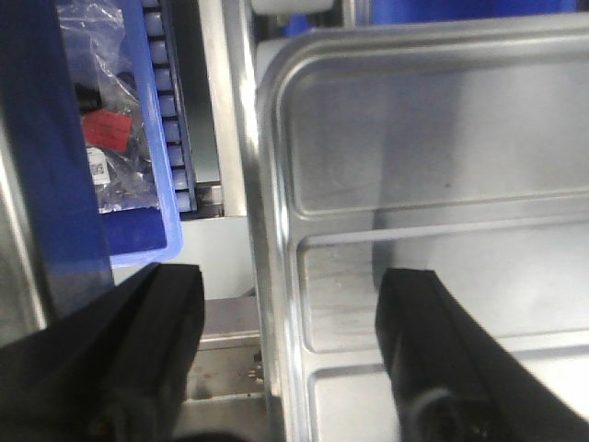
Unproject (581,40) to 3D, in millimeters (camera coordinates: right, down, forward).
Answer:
(70, -37, 107)

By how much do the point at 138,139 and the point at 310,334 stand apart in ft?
1.895

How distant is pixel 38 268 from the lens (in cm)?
10.9

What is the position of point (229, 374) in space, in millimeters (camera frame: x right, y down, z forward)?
(-23, 74, 195)

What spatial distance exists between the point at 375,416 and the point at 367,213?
0.220 ft

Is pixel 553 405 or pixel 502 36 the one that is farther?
pixel 502 36

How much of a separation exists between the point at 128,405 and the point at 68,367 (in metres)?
0.012

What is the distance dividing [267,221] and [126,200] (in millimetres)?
598

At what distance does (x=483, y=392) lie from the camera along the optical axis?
0.073 metres

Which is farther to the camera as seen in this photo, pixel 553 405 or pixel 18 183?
pixel 18 183

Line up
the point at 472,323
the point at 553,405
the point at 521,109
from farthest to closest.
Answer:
the point at 521,109, the point at 472,323, the point at 553,405

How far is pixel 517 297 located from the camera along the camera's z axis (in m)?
0.132

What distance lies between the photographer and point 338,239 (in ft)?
0.405

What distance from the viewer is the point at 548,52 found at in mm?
109

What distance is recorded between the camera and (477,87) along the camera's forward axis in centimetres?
11.2

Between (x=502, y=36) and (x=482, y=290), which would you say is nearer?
(x=502, y=36)

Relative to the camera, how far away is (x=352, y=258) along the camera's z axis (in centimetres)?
12.6

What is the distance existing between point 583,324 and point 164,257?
519mm

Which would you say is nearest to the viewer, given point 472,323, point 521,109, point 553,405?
point 553,405

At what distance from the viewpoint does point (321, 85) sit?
10.9 cm

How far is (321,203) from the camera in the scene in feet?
0.391

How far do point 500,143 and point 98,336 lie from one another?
0.338ft

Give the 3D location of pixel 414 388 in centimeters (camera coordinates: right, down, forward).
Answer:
(2.4, 3.4, 8.3)
